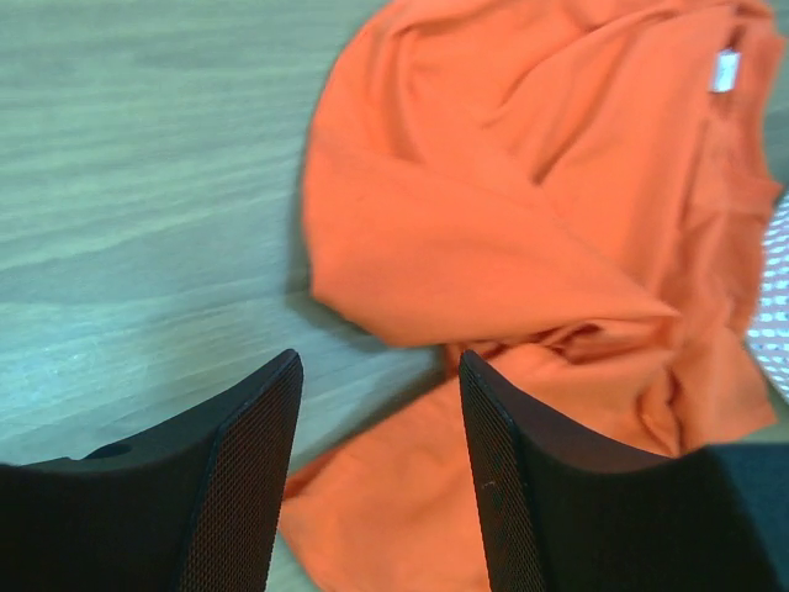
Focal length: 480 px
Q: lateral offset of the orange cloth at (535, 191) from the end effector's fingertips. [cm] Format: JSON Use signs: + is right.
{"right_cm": 8.8}

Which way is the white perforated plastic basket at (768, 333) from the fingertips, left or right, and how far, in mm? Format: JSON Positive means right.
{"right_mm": 276}

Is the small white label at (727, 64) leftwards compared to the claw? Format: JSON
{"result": false}

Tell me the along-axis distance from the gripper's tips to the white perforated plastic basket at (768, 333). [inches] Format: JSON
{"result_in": 4.7}

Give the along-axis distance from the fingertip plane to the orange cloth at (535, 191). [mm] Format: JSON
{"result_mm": 151}

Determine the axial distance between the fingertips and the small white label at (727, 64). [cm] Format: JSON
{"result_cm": 28.3}

